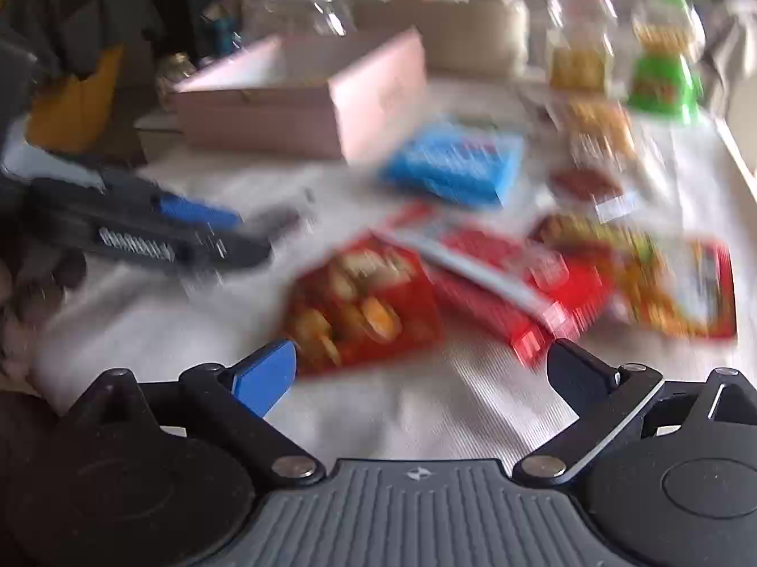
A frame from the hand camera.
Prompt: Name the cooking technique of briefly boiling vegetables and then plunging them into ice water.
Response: Blanching

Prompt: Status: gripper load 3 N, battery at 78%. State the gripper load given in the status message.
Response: The gripper load is 3 N.

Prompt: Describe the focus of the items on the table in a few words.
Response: Blurry and out of focus

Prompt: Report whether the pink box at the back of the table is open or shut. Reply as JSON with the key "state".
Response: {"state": "open"}

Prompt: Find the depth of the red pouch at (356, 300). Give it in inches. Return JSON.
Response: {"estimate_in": 7.7}

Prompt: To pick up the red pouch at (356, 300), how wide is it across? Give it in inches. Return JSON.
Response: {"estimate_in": 3.1}

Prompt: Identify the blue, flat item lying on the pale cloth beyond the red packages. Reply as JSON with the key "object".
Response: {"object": "packet"}

